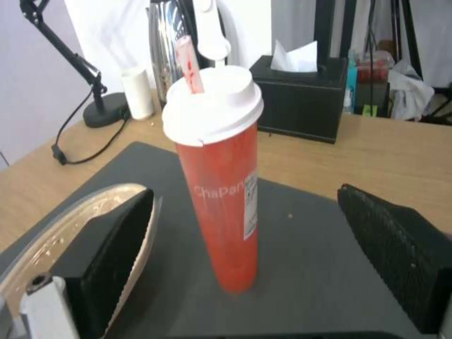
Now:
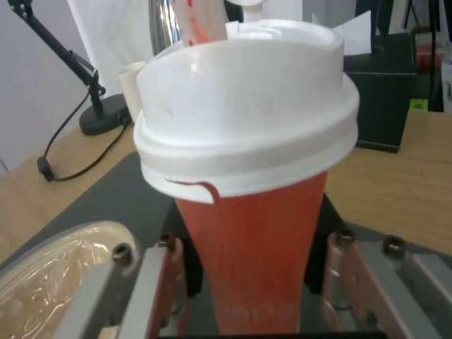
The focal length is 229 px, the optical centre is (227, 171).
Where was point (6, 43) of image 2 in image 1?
[9, 41]
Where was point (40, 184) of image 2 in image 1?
[55, 167]
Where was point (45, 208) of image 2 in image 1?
[64, 184]
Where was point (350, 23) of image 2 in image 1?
[303, 48]
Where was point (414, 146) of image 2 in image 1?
[346, 139]
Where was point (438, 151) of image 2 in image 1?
[360, 143]
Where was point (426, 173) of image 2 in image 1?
[349, 158]
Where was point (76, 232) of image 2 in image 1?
[108, 191]
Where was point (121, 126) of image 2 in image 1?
[122, 120]
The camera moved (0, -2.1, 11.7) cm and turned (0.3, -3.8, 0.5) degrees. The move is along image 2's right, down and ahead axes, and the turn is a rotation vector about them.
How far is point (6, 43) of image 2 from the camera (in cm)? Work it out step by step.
Same point in image 1: (9, 41)
Lens distortion: small, but non-square pixels can throw off triangulation
Estimated depth: about 73.2 cm
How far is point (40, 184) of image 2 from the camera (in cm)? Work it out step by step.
Same point in image 1: (55, 167)
Lens distortion: small
Without the rotation = (55, 167) rotated by (-0.3, 3.8, -0.5) degrees = (78, 170)
Shift in x = 78 - 40 = 38 px
Pixels from centre = 78 - 227 = -149 px
Depth = (focal length * move right - pixels from centre * move ahead) / shift = (229 * 0 - (-149) * 11.7) / 38 = (0 - (-1743.3)) / 38 = 1743.3 / 38 = 45.9 cm
